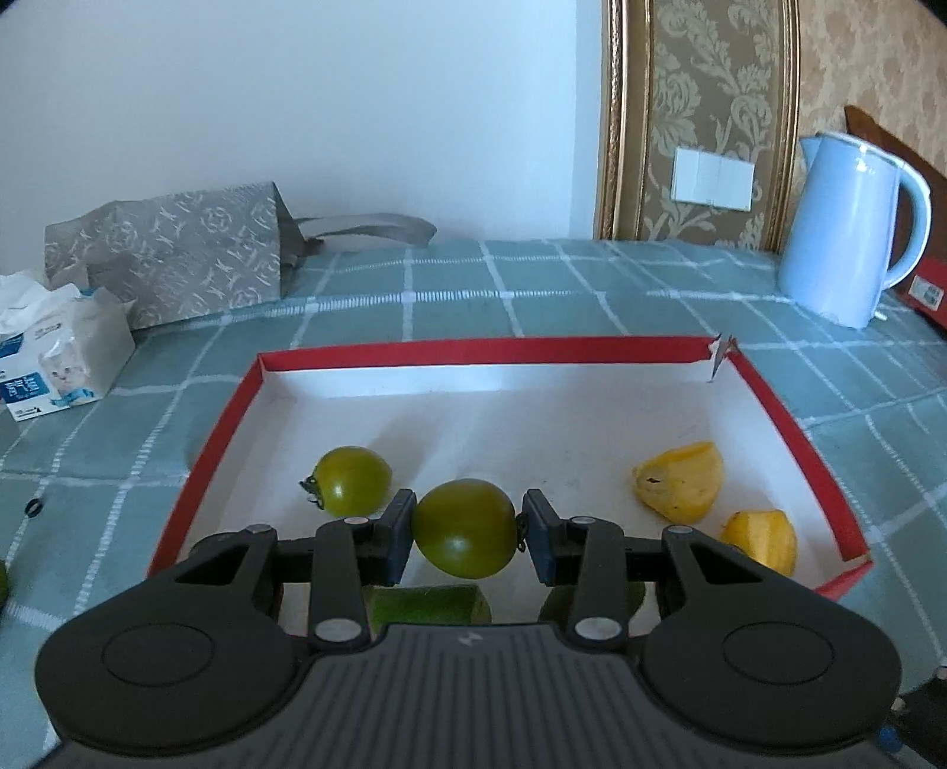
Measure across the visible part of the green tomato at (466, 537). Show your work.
True size ~ 3.2 cm
Endpoints: (457, 480), (474, 580)
Size in the image = sqrt((474 - 457)**2 + (580 - 480)**2) = 101 px
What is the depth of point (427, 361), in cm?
27.6
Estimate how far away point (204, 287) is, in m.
0.368
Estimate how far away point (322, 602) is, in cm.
6.6
